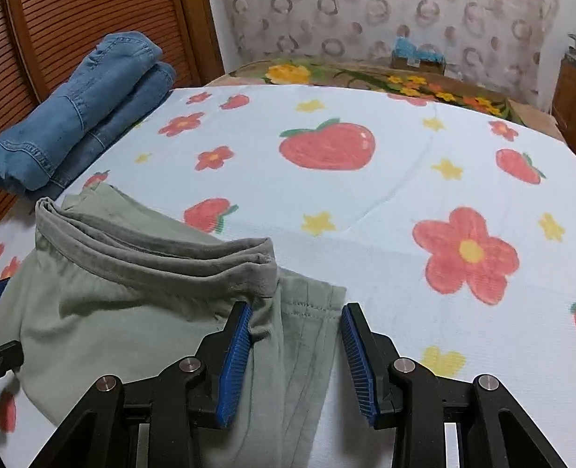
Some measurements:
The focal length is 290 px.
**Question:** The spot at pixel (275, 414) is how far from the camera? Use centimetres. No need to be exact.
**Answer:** approximately 10 centimetres

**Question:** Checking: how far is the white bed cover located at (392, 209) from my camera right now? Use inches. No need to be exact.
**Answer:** approximately 7 inches

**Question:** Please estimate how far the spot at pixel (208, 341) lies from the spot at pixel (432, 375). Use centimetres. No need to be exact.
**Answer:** approximately 7 centimetres

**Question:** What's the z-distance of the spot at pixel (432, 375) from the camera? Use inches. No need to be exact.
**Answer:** approximately 3 inches

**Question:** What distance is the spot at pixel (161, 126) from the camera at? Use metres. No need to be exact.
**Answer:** approximately 0.32 metres

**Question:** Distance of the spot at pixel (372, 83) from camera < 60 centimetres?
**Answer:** nope

